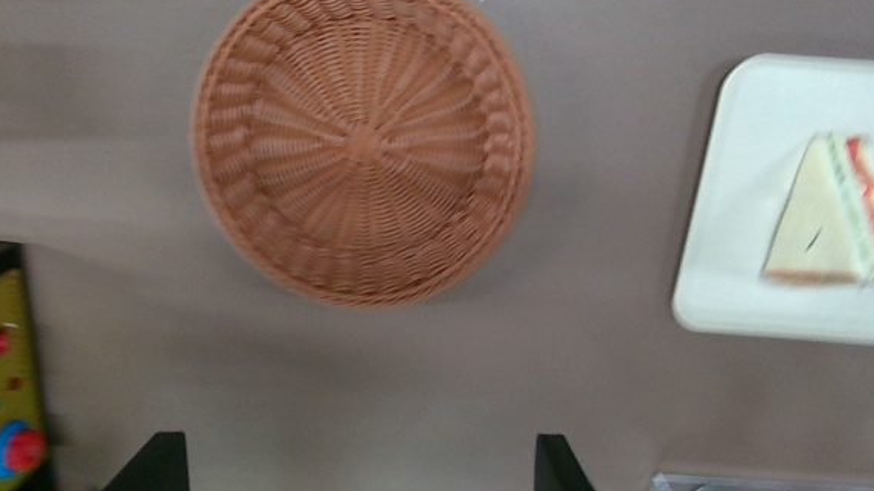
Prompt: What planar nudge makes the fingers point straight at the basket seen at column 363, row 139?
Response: Left by 2.8 cm / up by 9.2 cm.

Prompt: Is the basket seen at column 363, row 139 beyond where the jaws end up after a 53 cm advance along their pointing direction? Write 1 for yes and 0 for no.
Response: 0

